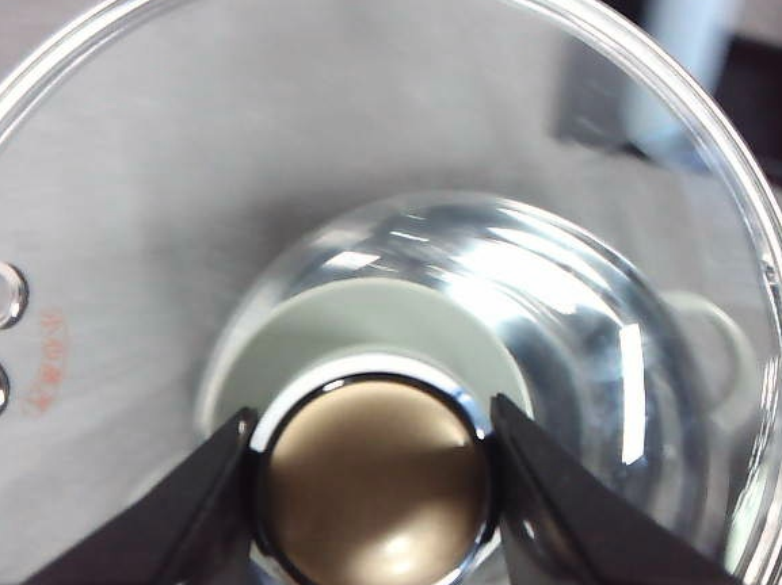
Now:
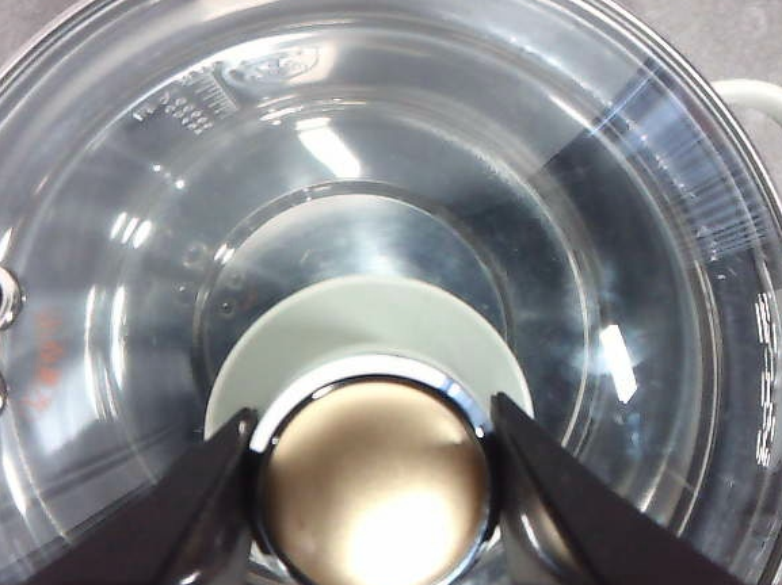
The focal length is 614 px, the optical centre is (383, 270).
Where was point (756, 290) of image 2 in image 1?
[702, 413]
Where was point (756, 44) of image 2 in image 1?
[711, 279]
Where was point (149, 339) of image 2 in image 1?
hidden
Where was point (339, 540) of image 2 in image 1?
moved
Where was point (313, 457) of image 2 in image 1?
moved
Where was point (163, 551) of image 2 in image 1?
on the gripper
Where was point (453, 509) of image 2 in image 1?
moved
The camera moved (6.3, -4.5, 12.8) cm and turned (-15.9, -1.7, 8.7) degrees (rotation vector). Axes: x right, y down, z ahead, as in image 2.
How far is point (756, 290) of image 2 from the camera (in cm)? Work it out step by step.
Match in image 1: (702, 413)
Lens distortion: small
Without the rotation = (702, 413) rotated by (15.9, 1.7, -8.7) degrees = (726, 191)
Disparity in y = 191 − 290 = -99 px
Pixels from centre = 191 − 270 = -79 px
Depth = (focal length × move down − pixels from centre × move ahead) ÷ disparity = (614 × (-4.5) − (-79) × 12.8) ÷ (-99) = (-2763 − (-1011.2)) ÷ (-99) = -1751.8 ÷ (-99) = 17.7 cm
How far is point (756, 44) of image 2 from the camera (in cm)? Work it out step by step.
Match in image 1: (711, 279)
Lens distortion: small
Without the rotation = (711, 279) rotated by (15.9, 1.7, -8.7) degrees = (735, 48)
Disparity in x = 735 − 756 = -21 px
Pixels from centre = 735 − 383 = 352 px
Depth = (focal length × move right − pixels from centre × move ahead) ÷ disparity = (614 × 6.3 − 352 × 12.8) ÷ (-21) = (3868.2 − 4505.6) ÷ (-21) = -637.4 ÷ (-21) = 30.4 cm
